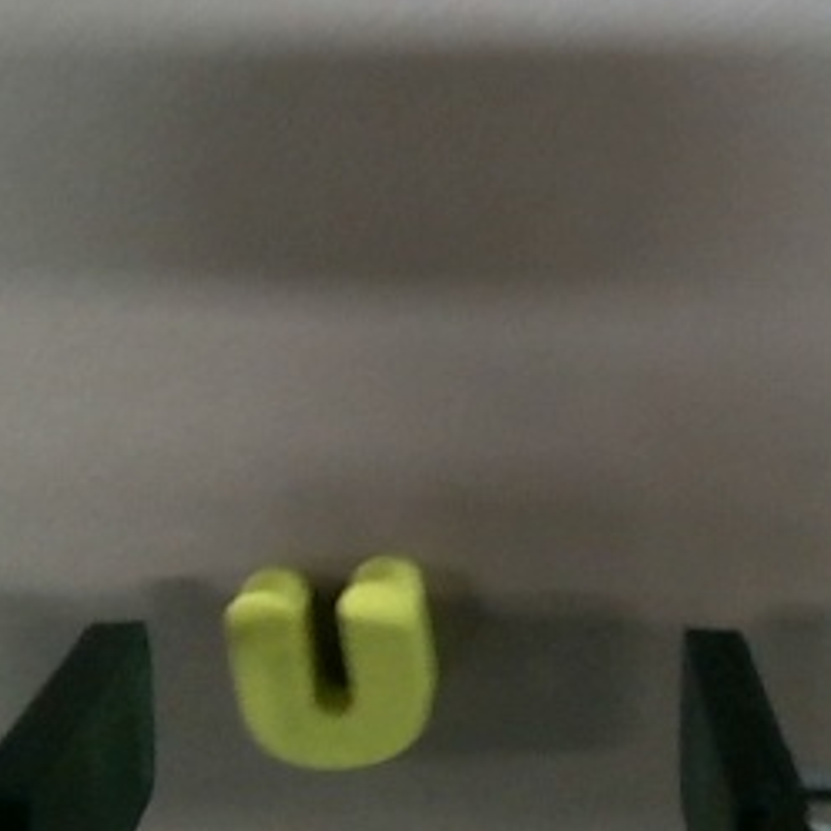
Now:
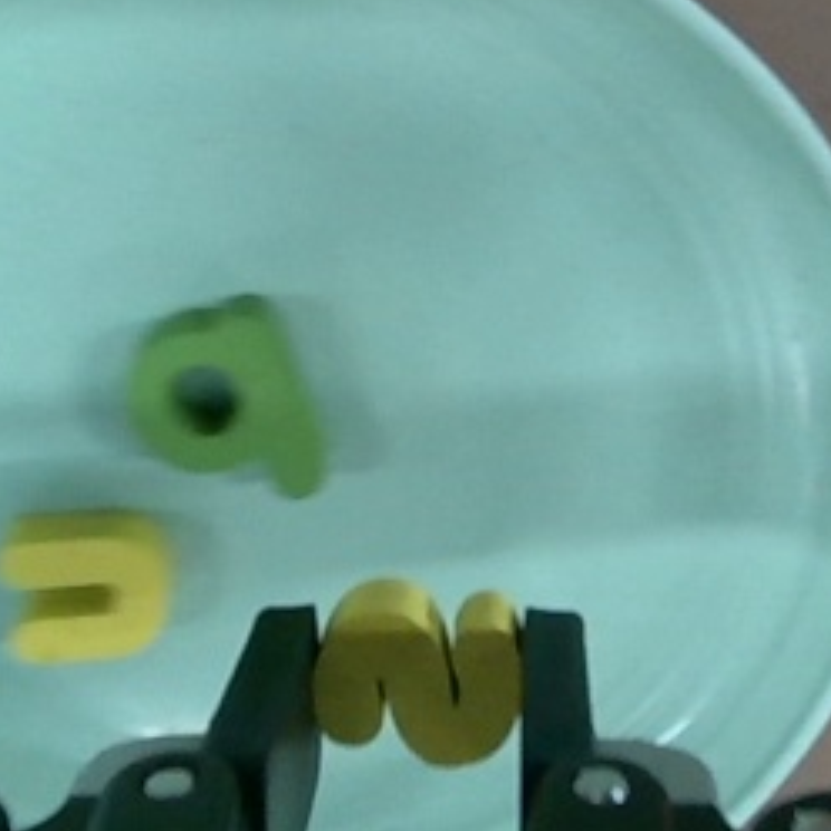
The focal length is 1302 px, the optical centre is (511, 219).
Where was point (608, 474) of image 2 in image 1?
out of view
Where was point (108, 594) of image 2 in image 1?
out of view
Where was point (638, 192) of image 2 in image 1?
out of view
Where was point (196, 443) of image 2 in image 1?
out of view
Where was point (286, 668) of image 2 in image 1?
on the gripper
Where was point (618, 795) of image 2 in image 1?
on the gripper
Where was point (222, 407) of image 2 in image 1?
out of view
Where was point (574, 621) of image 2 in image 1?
on the gripper
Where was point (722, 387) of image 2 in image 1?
out of view
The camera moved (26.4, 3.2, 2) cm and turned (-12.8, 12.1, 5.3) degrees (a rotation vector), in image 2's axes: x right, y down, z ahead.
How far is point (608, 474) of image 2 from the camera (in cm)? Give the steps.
Same point in image 1: out of view, so can't triangulate
Depth by eye ≈ 21.2 cm
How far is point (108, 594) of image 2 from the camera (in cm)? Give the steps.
Same point in image 1: out of view, so can't triangulate
Depth by eye ≈ 20.6 cm
